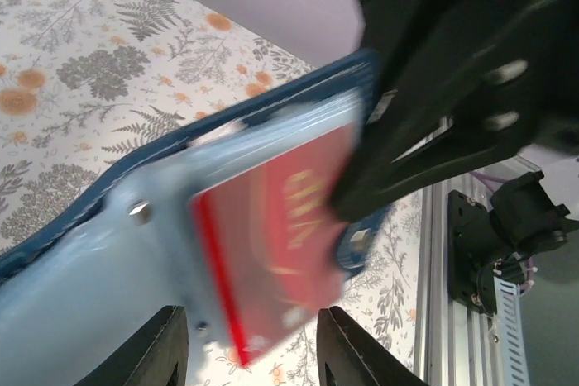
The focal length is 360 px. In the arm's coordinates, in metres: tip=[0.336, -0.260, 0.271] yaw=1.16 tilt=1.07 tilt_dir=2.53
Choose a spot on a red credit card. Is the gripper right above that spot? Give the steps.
Red credit card: pixel (268, 226)
Where the gripper would land: (225, 348)
Gap right in the image ~ 0.003 m
Gap up in the image ~ 0.026 m
Image right, in the arm's axes = (cos(yaw), sin(yaw)) = (cos(1.16), sin(1.16)) = (0.399, 0.917)
Image up, in the arm's axes = (-sin(yaw), cos(yaw)) = (-0.917, 0.399)
Move = gap right * image right + gap up * image up = 0.003 * (0.399, 0.917) + 0.026 * (-0.917, 0.399) = (-0.023, 0.013) m
Goal = tip + move = (0.336, -0.260) + (-0.023, 0.013) = (0.313, -0.247) m
Length of the move = sqrt((-0.023)**2 + 0.013**2) = 0.026 m
Lined up (within 0.02 m)? 0.026 >= 0.02, so no
